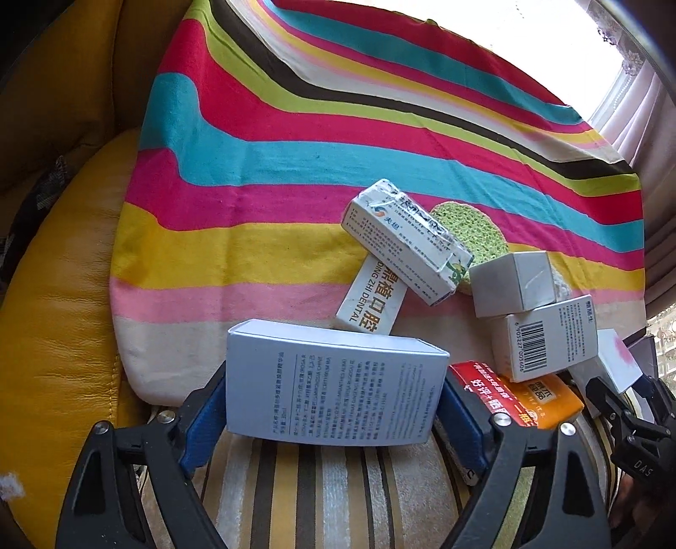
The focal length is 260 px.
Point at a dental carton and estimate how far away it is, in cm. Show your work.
Location: (372, 304)
Endpoints: (351, 285), (398, 311)
Apparent size = sqrt((398 - 351)^2 + (311 - 285)^2) = 54 px
Physical size: about 2.9 cm
Depth = focal length * physical size / apparent size = 260 * 2.9 / 54 = 14.0 cm
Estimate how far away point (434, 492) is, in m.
0.09
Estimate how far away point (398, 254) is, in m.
0.14
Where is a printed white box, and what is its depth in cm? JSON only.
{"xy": [334, 393], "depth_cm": 8.6}
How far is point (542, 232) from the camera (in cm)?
22.1
